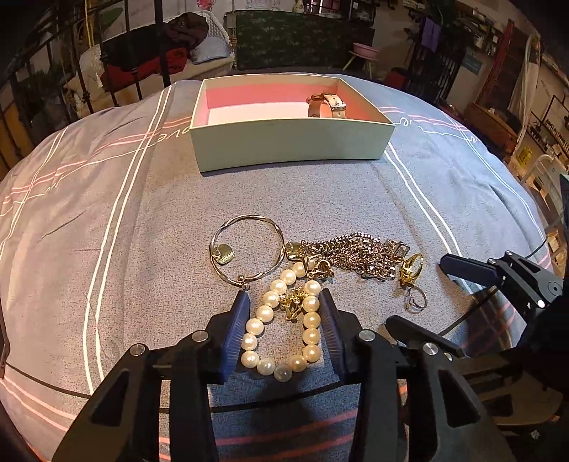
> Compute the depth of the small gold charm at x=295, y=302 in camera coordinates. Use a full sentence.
The depth of the small gold charm at x=295, y=302 is 12.7 cm.
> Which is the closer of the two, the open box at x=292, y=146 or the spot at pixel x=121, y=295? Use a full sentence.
Of the open box at x=292, y=146 and the spot at pixel x=121, y=295, the lower depth value goes to the spot at pixel x=121, y=295.
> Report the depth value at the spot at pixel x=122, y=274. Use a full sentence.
From the lens, the spot at pixel x=122, y=274 is about 13.2 cm away.
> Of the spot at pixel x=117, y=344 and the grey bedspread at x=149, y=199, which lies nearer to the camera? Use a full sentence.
Of the spot at pixel x=117, y=344 and the grey bedspread at x=149, y=199, the camera is closer to the spot at pixel x=117, y=344.
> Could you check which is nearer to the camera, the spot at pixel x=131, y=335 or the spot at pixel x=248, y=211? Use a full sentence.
Between the spot at pixel x=131, y=335 and the spot at pixel x=248, y=211, the one closer to the camera is the spot at pixel x=131, y=335.
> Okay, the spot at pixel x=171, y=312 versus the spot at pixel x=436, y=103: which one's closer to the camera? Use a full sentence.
From the camera's viewpoint, the closer of the spot at pixel x=171, y=312 and the spot at pixel x=436, y=103 is the spot at pixel x=171, y=312.
